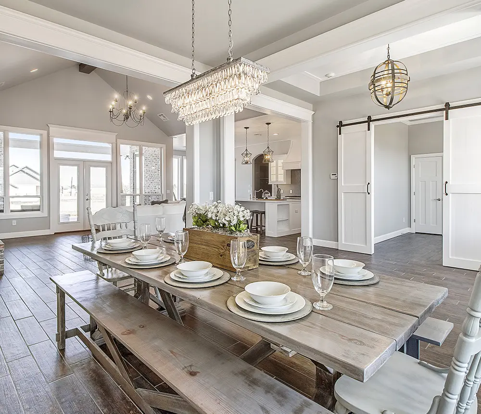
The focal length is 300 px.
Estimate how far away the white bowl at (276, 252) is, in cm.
195.4
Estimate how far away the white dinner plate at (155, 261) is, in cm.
184.2
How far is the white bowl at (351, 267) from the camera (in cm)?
155.3
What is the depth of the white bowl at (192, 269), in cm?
159.0
